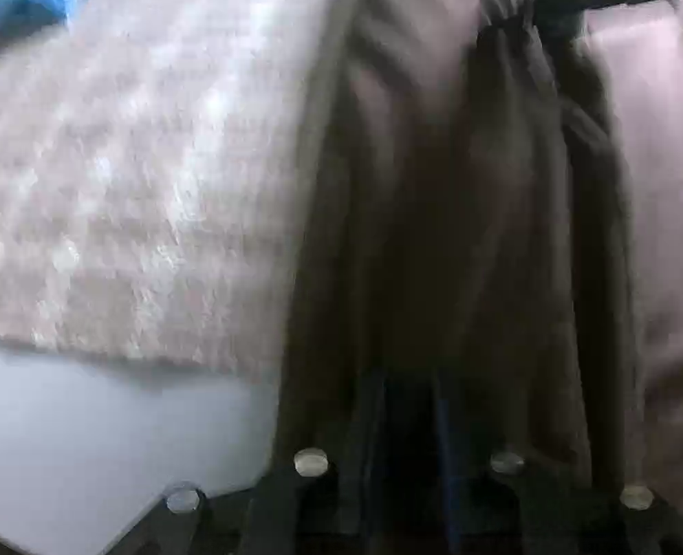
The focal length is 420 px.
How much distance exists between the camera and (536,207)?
0.415ft

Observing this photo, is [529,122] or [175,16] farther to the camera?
[175,16]

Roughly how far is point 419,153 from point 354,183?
0.03 m

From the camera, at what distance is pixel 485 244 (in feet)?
0.40

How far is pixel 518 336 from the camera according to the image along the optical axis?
0.373ft

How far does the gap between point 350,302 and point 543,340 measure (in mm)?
58

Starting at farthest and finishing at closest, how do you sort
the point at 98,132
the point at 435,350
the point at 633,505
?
1. the point at 98,132
2. the point at 435,350
3. the point at 633,505

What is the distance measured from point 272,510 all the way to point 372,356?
0.06 metres

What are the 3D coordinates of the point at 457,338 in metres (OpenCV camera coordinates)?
(0.032, 0.017, 0.115)

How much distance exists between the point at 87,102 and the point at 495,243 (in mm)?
192

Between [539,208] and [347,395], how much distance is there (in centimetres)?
8.5

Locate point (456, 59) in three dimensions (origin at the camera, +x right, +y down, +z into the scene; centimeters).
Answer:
(4.4, -8.8, 14.9)

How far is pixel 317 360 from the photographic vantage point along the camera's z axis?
0.388 ft

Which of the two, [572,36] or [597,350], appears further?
[572,36]

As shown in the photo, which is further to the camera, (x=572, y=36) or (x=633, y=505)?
(x=572, y=36)

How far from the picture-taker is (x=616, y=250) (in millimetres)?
126

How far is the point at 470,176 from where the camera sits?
0.13 metres

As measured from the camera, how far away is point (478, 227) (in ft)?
0.41

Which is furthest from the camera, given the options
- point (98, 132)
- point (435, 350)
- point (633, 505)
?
point (98, 132)

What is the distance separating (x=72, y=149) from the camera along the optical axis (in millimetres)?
153

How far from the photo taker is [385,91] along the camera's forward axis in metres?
0.14

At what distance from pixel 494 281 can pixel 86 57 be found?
231mm

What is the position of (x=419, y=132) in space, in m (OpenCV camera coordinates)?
(0.026, -0.050, 0.139)
